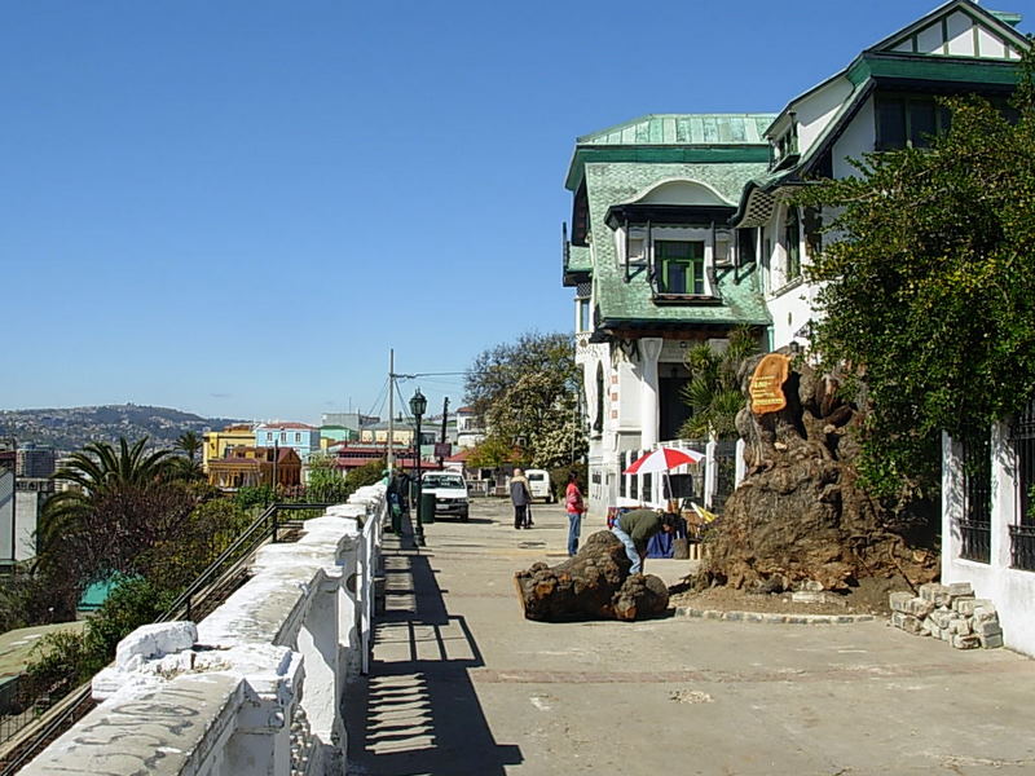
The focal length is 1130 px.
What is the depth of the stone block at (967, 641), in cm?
1146.9
